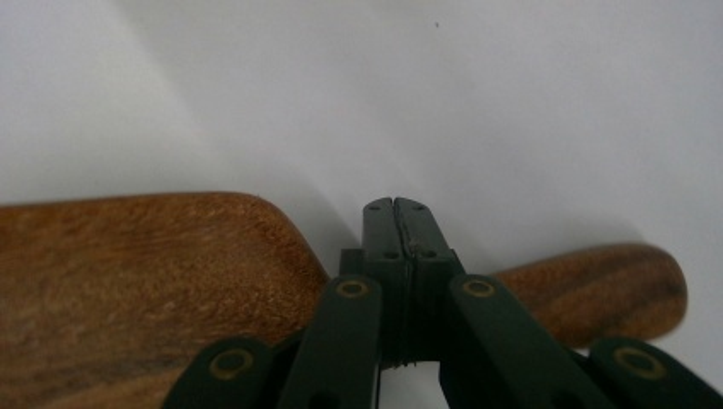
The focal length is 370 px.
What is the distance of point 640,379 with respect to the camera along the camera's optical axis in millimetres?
52

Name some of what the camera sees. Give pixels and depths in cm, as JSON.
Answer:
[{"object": "handle", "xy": [597, 285], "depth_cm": 9.7}]

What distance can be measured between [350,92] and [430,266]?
74 millimetres

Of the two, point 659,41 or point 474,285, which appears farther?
point 659,41

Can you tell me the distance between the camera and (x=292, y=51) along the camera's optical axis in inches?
5.02

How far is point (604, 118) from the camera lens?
5.10 inches

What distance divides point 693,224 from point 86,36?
0.716 ft

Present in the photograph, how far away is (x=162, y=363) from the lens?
0.306ft

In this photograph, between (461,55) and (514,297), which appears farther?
(461,55)

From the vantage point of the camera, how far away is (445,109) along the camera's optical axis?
128 millimetres

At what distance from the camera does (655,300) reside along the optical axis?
3.89 inches

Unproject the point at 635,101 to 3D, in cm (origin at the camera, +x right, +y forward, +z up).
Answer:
(9.7, 13.1, 3.7)

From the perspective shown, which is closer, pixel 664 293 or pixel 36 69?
pixel 664 293

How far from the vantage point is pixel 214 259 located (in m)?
0.096

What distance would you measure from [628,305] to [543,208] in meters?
0.039

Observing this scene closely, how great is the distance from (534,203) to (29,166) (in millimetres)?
169

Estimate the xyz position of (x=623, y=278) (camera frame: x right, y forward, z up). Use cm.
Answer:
(7.0, 9.8, -2.0)

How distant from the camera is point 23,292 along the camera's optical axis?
92mm
